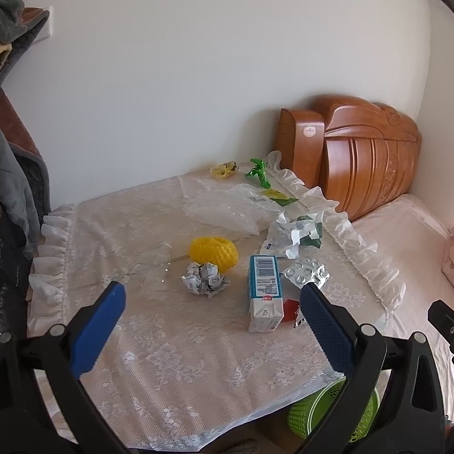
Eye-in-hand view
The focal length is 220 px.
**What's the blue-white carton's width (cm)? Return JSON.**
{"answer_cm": 4.7}

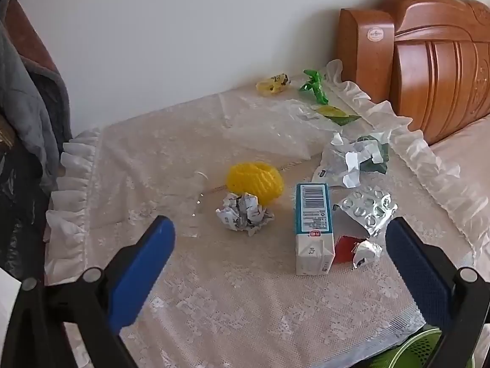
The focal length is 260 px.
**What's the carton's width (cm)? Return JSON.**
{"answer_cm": 4.4}

